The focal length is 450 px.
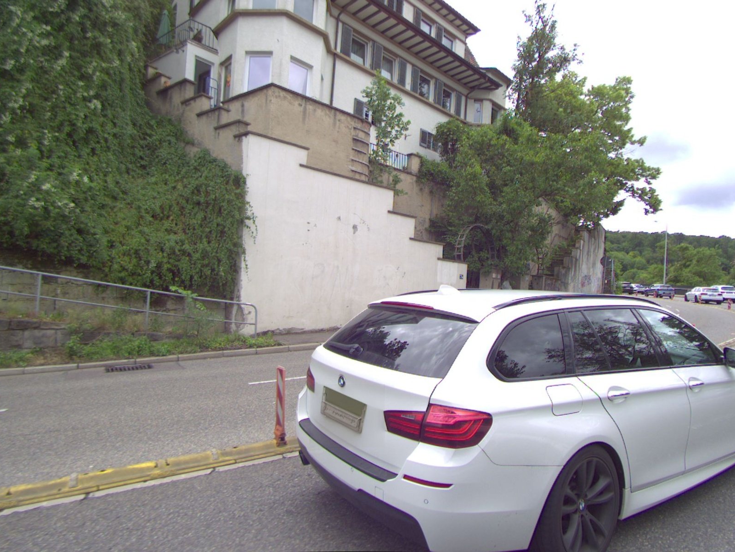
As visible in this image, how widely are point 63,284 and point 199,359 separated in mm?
3806

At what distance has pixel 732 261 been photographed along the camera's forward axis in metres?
57.9

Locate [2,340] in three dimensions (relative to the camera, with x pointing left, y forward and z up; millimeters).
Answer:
(6813, 8277, -1151)

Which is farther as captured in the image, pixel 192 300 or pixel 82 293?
pixel 192 300

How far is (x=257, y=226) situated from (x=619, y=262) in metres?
37.9

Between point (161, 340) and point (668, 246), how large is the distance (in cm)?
8783

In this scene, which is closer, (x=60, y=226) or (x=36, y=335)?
(x=36, y=335)

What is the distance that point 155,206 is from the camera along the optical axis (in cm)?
1157

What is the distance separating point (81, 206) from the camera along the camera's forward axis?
10.3 meters

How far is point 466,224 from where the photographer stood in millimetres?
21340

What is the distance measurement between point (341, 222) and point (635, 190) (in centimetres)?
2392

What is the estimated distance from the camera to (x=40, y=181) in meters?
9.30

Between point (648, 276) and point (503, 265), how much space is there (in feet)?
231

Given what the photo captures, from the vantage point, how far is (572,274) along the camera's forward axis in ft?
85.2

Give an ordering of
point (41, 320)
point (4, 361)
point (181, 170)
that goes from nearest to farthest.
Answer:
1. point (4, 361)
2. point (41, 320)
3. point (181, 170)

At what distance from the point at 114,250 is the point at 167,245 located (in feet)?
3.94

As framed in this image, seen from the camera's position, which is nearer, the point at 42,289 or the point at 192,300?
the point at 42,289

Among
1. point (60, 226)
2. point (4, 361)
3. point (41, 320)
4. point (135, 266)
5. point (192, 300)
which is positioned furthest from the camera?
point (192, 300)

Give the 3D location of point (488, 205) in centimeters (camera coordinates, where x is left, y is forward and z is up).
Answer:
(-510, 1924, 286)

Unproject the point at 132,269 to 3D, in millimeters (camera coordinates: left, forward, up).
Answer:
(5688, 10791, 149)

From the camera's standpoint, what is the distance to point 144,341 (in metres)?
9.42

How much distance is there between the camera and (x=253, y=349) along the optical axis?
10329 millimetres

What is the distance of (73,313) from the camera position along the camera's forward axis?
10087 millimetres
